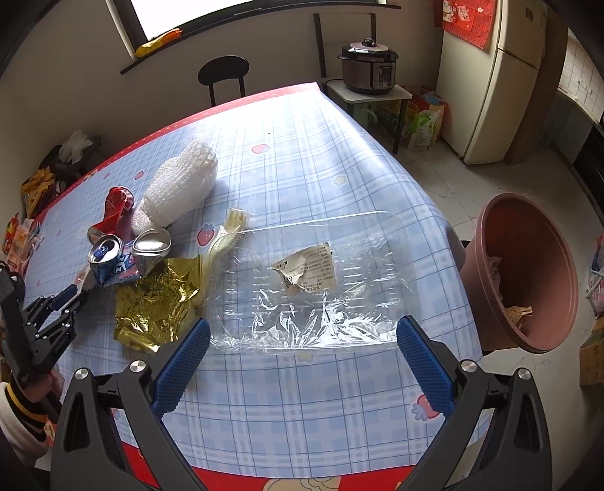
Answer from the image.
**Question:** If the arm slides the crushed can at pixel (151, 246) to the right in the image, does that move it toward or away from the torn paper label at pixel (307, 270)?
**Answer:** toward

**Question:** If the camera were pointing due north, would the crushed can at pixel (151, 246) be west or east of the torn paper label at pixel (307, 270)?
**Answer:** west

